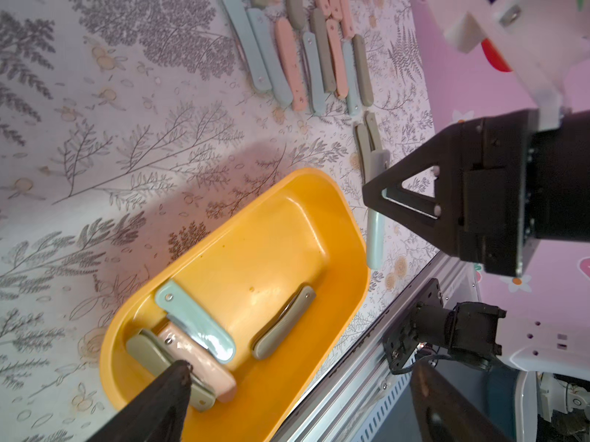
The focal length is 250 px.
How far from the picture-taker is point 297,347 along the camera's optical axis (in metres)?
0.276

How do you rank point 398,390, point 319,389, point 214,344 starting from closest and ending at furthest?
point 214,344 → point 319,389 → point 398,390

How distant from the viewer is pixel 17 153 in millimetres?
185

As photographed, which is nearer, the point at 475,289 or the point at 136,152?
the point at 136,152

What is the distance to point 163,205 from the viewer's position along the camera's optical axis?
23.4 cm

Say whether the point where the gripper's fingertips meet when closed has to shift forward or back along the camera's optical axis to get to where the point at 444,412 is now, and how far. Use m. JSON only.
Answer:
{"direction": "back", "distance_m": 0.024}

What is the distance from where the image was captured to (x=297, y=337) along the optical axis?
0.287m

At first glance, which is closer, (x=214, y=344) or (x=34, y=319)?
(x=34, y=319)

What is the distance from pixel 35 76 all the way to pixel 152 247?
14.0cm

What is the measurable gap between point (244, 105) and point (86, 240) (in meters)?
0.191

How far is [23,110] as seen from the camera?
187mm

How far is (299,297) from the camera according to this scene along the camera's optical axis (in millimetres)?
301

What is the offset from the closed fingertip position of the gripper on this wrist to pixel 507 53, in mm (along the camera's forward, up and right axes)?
(12, 122, 88)

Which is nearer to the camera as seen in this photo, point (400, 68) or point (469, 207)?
point (469, 207)

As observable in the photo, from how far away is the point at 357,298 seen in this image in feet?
0.933

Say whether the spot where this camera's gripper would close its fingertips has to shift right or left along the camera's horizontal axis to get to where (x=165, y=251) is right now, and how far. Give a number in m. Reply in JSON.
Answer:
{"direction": "left", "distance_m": 0.123}

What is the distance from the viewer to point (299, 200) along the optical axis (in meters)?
0.308

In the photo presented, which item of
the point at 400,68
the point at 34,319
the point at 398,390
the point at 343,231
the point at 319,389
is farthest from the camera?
the point at 400,68

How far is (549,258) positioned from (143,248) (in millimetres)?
743

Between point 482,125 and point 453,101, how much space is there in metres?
0.559

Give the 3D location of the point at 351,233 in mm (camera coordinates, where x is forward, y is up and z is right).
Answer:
(290, -15, 67)

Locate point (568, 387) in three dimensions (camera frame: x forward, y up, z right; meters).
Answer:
(0.888, -0.606, 1.067)

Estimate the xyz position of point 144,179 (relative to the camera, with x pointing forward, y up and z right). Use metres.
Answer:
(0.226, 0.034, -0.132)

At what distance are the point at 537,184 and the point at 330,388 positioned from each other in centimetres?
33.3

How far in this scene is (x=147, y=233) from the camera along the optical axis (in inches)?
8.90

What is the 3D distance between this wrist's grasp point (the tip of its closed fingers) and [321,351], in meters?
0.184

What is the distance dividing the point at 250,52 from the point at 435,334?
471 millimetres
